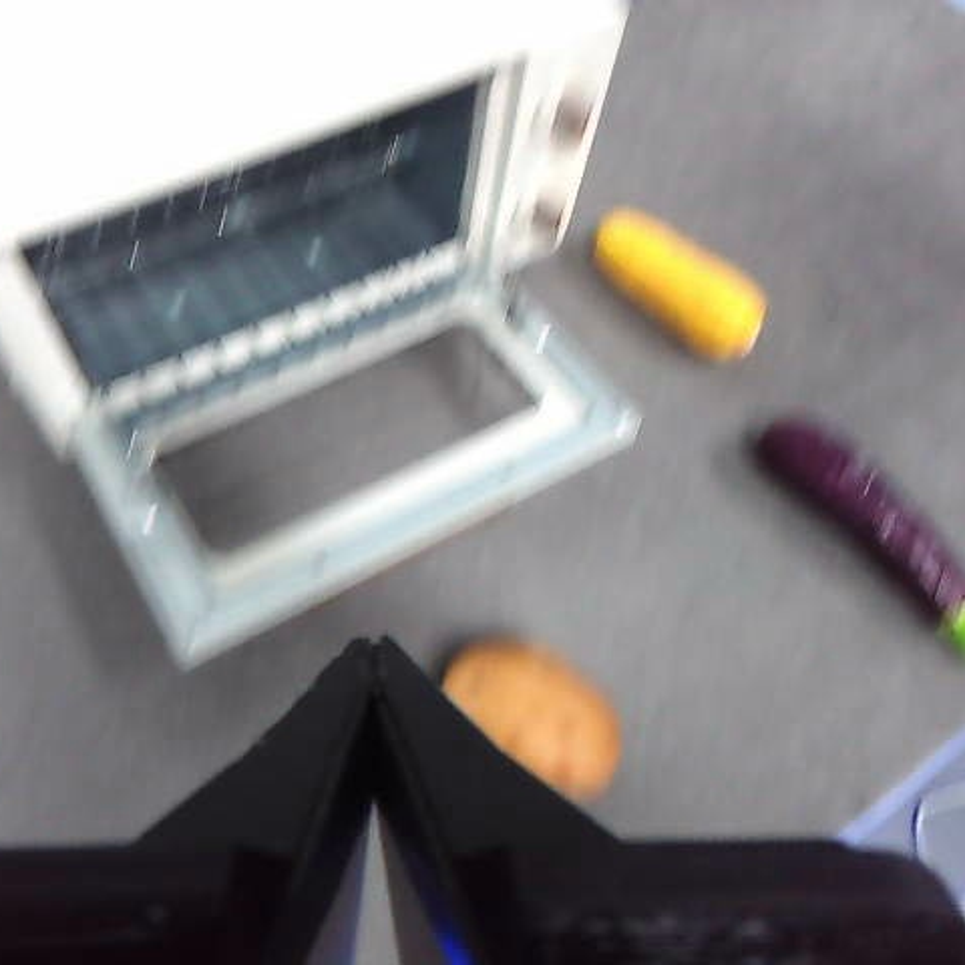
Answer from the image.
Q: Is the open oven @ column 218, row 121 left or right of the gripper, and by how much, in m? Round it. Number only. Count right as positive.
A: -0.07
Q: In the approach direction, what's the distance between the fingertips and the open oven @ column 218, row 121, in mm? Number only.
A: 352
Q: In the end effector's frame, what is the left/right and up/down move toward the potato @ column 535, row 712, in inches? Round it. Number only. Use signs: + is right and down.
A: 3, 8
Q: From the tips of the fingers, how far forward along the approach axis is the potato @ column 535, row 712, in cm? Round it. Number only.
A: 28
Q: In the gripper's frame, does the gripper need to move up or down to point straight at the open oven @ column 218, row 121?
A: up
